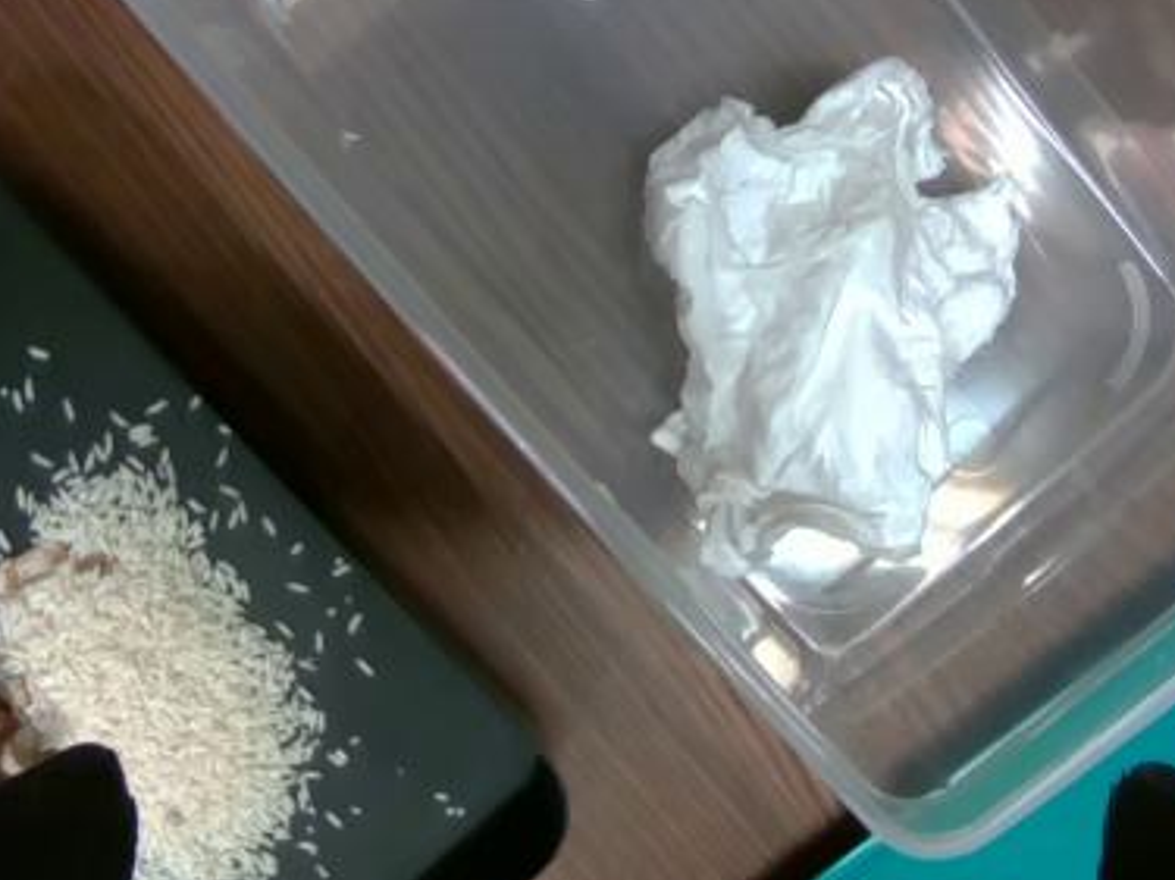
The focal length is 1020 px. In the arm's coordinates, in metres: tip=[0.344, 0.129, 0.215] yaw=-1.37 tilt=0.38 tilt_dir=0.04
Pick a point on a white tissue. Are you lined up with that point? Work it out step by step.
White tissue: pixel (847, 274)
Spot straight below the gripper: (572, 492)
Gap right in the picture ~ 0.069 m
Gap up in the picture ~ 0.064 m
Picture right, in the arm's axes = (cos(yaw), sin(yaw)) = (cos(-1.37), sin(-1.37)) = (0.199, -0.980)
Picture up, in the arm's axes = (-sin(yaw), cos(yaw)) = (0.980, 0.199)
Move = gap right * picture right + gap up * picture up = 0.069 * (0.199, -0.980) + 0.064 * (0.980, 0.199) = (0.076, -0.055) m
Target = tip + move = (0.344, 0.129) + (0.076, -0.055) = (0.420, 0.074) m
Distance to move = sqrt(0.076**2 + (-0.055)**2) = 0.094 m
Lined up (within 0.02 m)? 0.094 >= 0.02, so no
